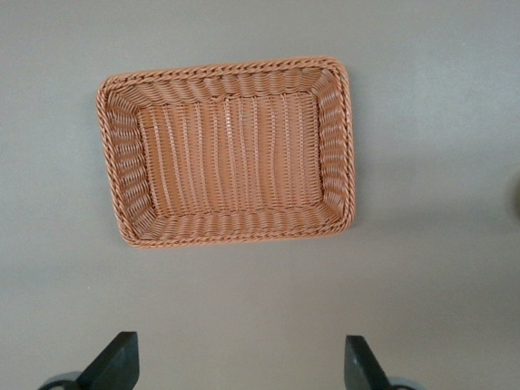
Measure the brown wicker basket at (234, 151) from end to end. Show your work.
Real span ≈ 34.3 cm
Opposite edges: (106, 164), (351, 143)
Span in pixels = √((351 - 106)² + (164 - 143)²) = 246 px
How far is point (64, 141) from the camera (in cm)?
54.7
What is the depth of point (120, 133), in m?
0.51
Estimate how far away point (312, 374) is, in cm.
62.9
